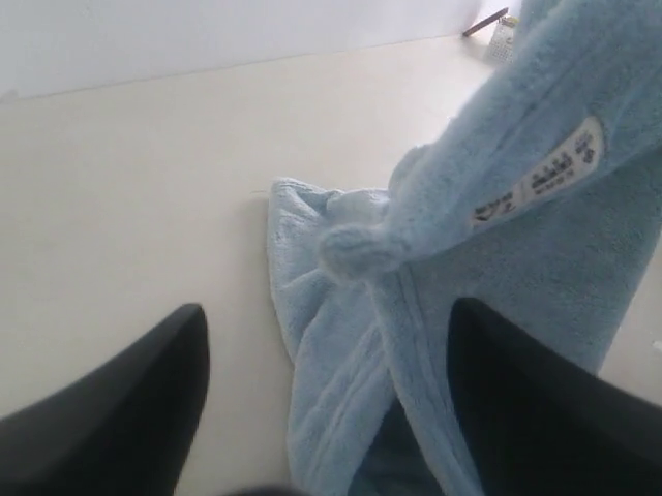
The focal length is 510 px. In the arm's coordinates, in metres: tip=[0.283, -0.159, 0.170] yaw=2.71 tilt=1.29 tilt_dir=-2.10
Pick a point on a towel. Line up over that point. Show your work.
Towel: pixel (509, 240)
Spot straight below the gripper: below the image
Error right in the image ≈ 0.095 m
Error up in the image ≈ 0.110 m
Image right, in the arm's axes = (cos(yaw), sin(yaw)) = (cos(2.71), sin(2.71)) = (-0.908, 0.418)
Image up, in the arm's axes = (-sin(yaw), cos(yaw)) = (-0.418, -0.908)
Move = error right × image right + error up × image up = 0.095 × (-0.908, 0.418) + 0.110 × (-0.418, -0.908) = (-0.132, -0.060) m
New position = tip + move = (0.283, -0.159) + (-0.132, -0.060) = (0.151, -0.219) m
Distance to move = √((-0.132)² + (-0.060)²) = 0.145 m
Lined up before moving (within 0.02 m)? 0.145 ≥ 0.02, so no
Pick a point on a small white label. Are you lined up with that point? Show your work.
Small white label: pixel (575, 157)
Spot straight below the gripper: below the image
Error right in the image ≈ 0.082 m
Error up in the image ≈ 0.087 m
Image right, in the arm's axes = (cos(yaw), sin(yaw)) = (cos(2.71), sin(2.71)) = (-0.908, 0.418)
Image up, in the arm's axes = (-sin(yaw), cos(yaw)) = (-0.418, -0.908)
Move = error right × image right + error up × image up = 0.082 × (-0.908, 0.418) + 0.087 × (-0.418, -0.908) = (-0.111, -0.045) m
New position = tip + move = (0.283, -0.159) + (-0.111, -0.045) = (0.172, -0.204) m
Distance to move = √((-0.111)² + (-0.045)²) = 0.120 m
Lined up (within 0.02 m)? 0.120 ≥ 0.02, so no
